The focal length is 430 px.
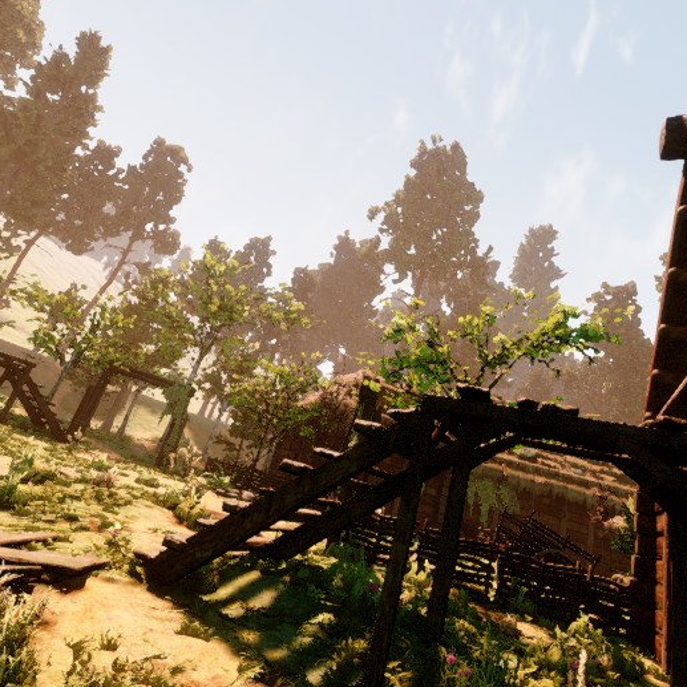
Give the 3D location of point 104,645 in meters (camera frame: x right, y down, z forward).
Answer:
(-1.48, 1.87, 2.80)

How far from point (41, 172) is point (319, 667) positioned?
5553 cm

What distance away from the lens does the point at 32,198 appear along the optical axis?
4383 centimetres

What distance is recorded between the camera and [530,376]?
62.0 m

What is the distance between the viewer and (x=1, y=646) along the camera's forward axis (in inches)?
92.7

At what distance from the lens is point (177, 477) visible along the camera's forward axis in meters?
14.6

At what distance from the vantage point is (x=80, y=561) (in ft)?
12.0

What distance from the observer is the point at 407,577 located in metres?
7.30

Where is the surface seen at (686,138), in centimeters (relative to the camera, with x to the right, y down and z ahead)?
(511, -305, 598)

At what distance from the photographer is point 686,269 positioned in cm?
665

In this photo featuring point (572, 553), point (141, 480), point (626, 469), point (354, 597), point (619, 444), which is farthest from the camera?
point (572, 553)

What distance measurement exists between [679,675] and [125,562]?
4.93m

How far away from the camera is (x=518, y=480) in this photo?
61.6 ft

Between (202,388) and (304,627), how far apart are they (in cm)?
4088

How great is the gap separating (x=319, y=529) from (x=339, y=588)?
74cm

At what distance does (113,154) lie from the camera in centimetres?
4952

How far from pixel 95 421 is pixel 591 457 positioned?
4036 centimetres

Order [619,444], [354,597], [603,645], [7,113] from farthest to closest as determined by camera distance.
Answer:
[7,113] > [603,645] > [354,597] > [619,444]

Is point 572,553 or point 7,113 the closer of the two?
point 572,553

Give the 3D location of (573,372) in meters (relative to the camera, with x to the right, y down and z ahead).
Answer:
(31.71, 3.93, 57.18)

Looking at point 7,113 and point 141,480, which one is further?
point 7,113

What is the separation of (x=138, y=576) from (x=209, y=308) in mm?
21206

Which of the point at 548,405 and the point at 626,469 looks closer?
the point at 548,405
